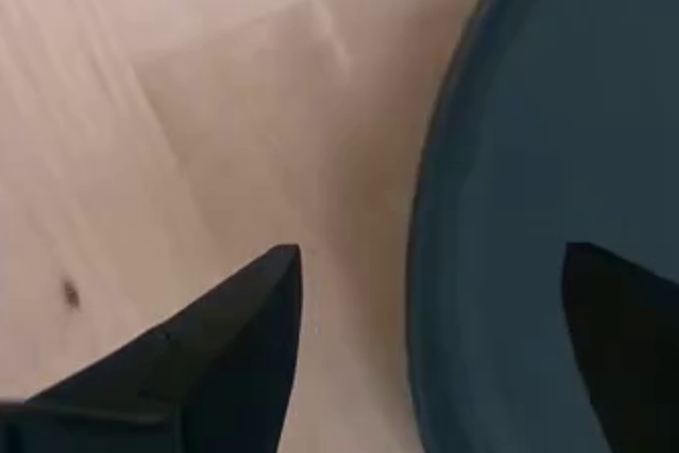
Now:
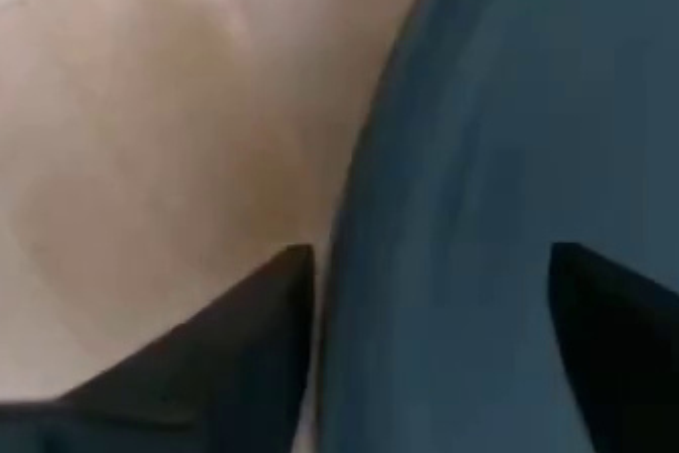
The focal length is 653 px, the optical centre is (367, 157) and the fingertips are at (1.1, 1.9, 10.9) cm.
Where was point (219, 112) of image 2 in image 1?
[329, 117]
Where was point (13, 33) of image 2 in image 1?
[198, 65]
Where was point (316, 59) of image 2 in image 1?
[396, 76]
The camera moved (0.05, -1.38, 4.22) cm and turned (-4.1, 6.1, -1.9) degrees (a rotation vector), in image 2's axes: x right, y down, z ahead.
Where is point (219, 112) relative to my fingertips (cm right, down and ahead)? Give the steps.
In image 1: (329, 117)
Lens distortion: small
Without the rotation = (329, 117) rotated by (4.1, -6.1, 1.9) degrees = (260, 67)
Disparity in y = 67 - 112 = -45 px
Pixels from centre = 67 - 157 = -90 px
Depth = (focal length * move down - pixels from centre * move ahead) / disparity = (653 * (-1.38) - (-90) * 4.22) / (-45) = (-901.14 - (-379.8)) / (-45) = -521.34 / (-45) = 11.6 cm
Right of the camera = (x - centre x) * depth / focal length = (219 - 367) * 11.6 / 653 = -2.6 cm
Down from the camera = (y - centre y) * depth / focal length = (112 - 157) * 11.6 / 653 = -0.8 cm
From the fingertips = (right, down, depth) - fingertips = (-2.6, -0.8, 11.6) - (1.1, 1.9, 10.9) = (-3.7, -2.7, 0.7) cm
Between the fingers? no
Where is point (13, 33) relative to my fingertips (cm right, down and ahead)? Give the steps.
In image 1: (198, 65)
Lens distortion: small
Without the rotation = (198, 65) rotated by (4.1, -6.1, 1.9) degrees = (123, 6)
Disparity in x = 123 - 13 = 110 px
Pixels from centre = 123 - 367 = -244 px
Depth = (focal length * move right - pixels from centre * move ahead) / disparity = (653 * 0.05 - (-244) * 4.22) / 110 = (32.65 - (-1029.68)) / 110 = 1062.33 / 110 = 9.7 cm
Right of the camera = (x - centre x) * depth / focal length = (13 - 367) * 9.7 / 653 = -5.3 cm
Down from the camera = (y - centre y) * depth / focal length = (33 - 157) * 9.7 / 653 = -1.8 cm
From the fingertips = (right, down, depth) - fingertips = (-5.3, -1.8, 9.7) - (1.1, 1.9, 10.9) = (-6.4, -3.7, -1.2) cm
Between the fingers? no
